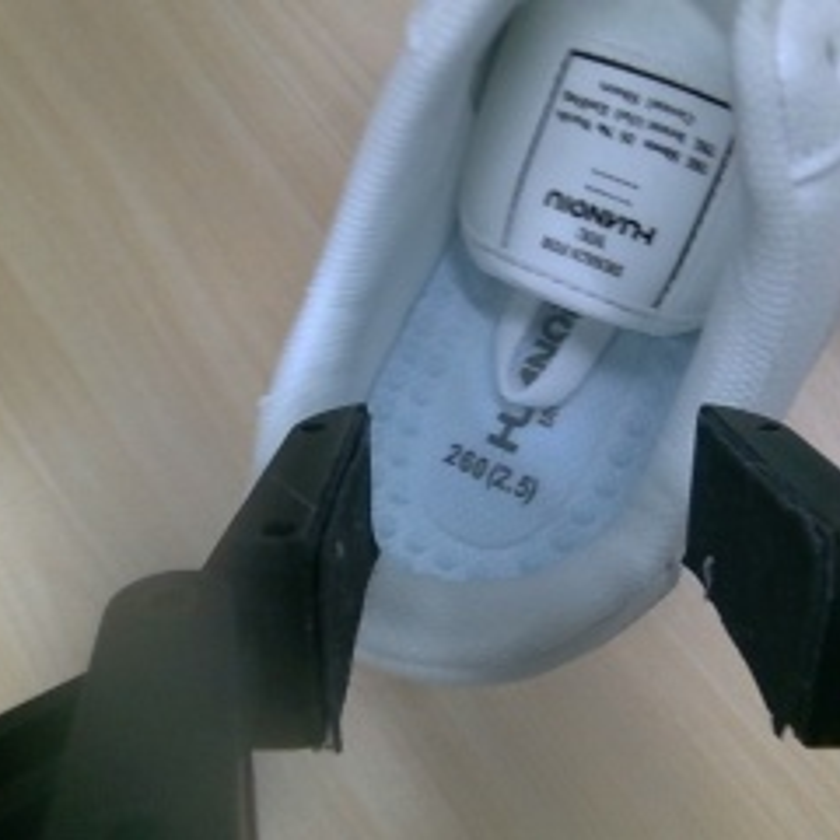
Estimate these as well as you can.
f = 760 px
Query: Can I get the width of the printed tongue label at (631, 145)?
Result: 3.6 centimeters
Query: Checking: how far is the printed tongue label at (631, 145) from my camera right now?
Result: 14.4 centimeters
